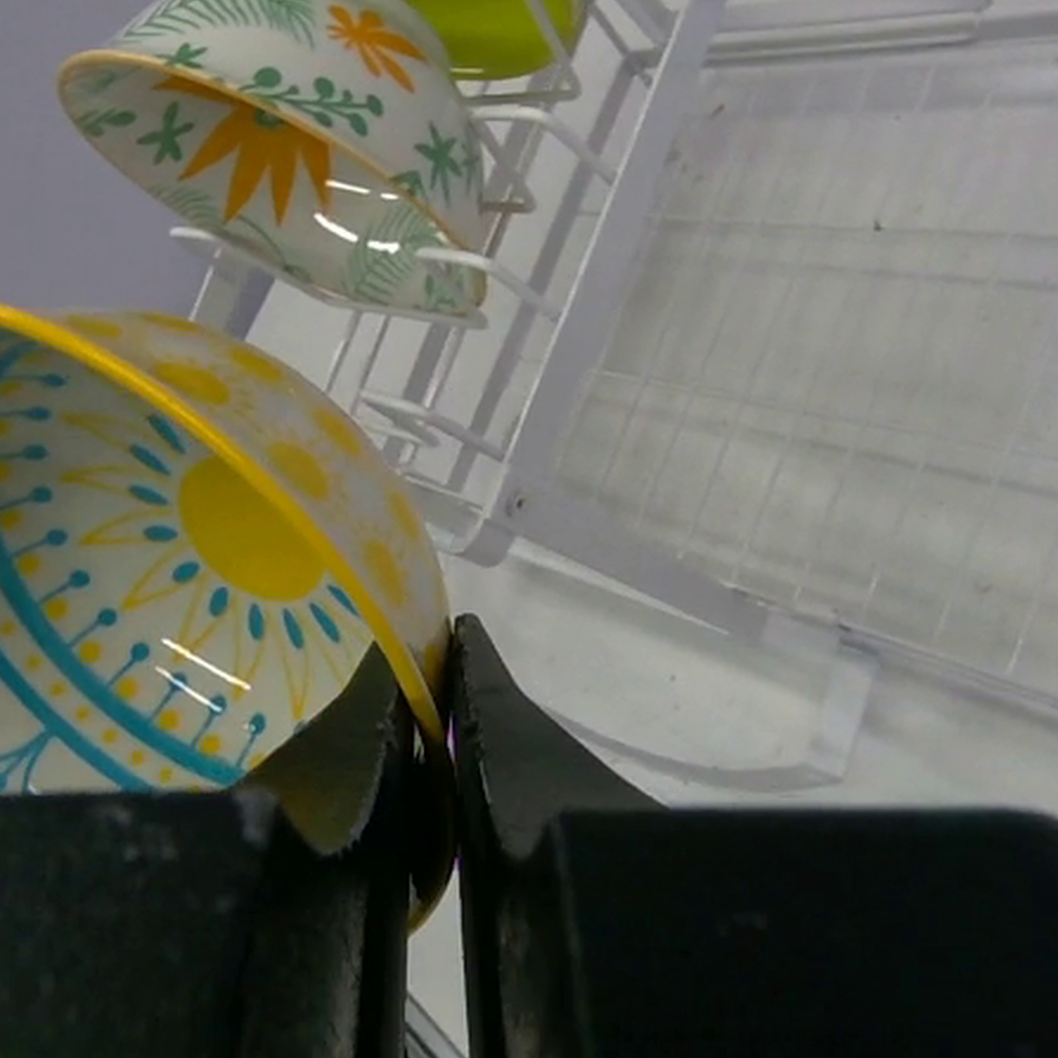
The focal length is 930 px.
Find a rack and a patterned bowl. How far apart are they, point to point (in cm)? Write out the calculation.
Rack: pixel (808, 379), depth ≈ 42.9 cm
Patterned bowl: pixel (280, 102), depth ≈ 18.7 cm
Offset in the image plane ≈ 20.2 cm
Depth offset = 42.9 − 18.7 = 24.2 cm
Total distance = √(offset in the image plane² + depth offset²) = √(20.2² + 24.2²) = 31.5 cm
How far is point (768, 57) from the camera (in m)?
0.48
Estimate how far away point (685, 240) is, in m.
0.49
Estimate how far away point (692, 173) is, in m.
0.50
